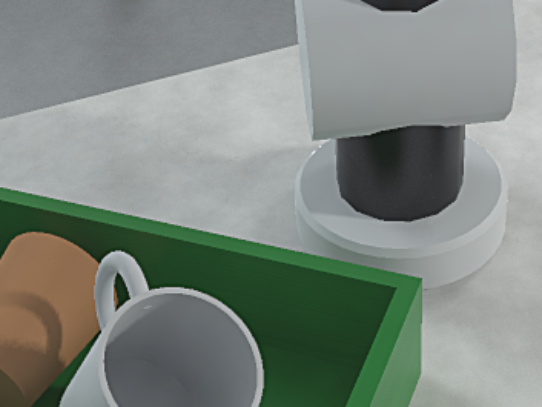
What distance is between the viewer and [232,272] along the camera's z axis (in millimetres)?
635

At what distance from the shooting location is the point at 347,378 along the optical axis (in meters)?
0.643

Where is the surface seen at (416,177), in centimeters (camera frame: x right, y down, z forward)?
(8.5, -1.5, 66.9)

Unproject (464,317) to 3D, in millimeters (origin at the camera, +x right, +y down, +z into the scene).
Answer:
(113, 66, 676)

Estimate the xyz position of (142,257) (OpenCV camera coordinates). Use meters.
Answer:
(-0.075, 0.031, 0.657)

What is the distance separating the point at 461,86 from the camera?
61.4cm

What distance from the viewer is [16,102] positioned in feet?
7.775

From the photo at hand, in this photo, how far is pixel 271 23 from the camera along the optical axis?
251.9 centimetres

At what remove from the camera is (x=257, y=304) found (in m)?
0.645

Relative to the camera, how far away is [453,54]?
0.605 metres

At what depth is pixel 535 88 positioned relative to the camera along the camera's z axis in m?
0.840

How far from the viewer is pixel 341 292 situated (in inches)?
24.10
